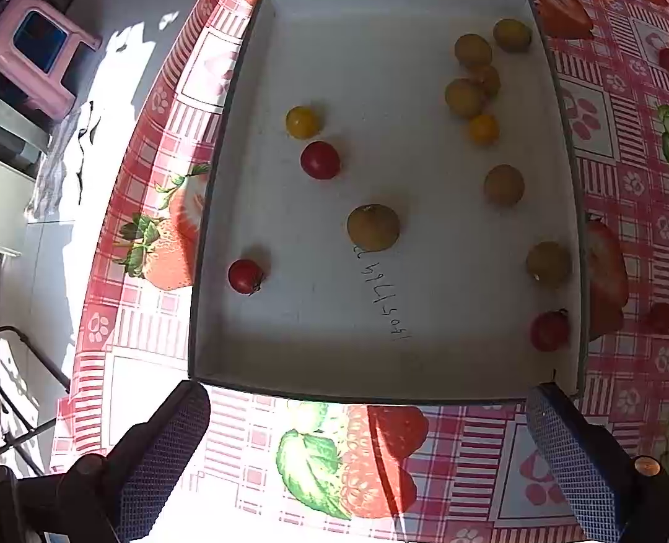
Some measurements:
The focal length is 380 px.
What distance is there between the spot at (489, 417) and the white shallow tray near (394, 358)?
approx. 6.7 cm

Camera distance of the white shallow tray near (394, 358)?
approx. 20.6 cm

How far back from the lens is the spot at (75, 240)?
approx. 92.7 cm

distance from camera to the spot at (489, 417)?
approx. 19.6 cm

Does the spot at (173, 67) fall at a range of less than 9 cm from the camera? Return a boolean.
false

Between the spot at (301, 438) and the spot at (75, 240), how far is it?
approx. 104.6 cm

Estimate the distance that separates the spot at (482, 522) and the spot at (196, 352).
approx. 19.4 cm

